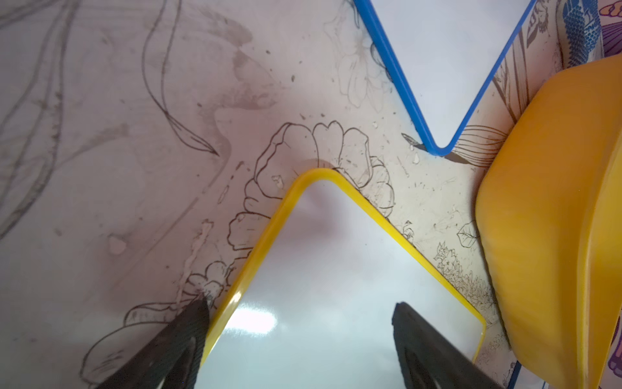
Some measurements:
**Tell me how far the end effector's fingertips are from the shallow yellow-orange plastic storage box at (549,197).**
about 18.4 cm

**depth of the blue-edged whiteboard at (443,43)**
about 14.4 cm

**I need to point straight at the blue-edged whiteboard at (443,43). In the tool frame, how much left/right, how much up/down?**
9.5 cm right and 10.4 cm up

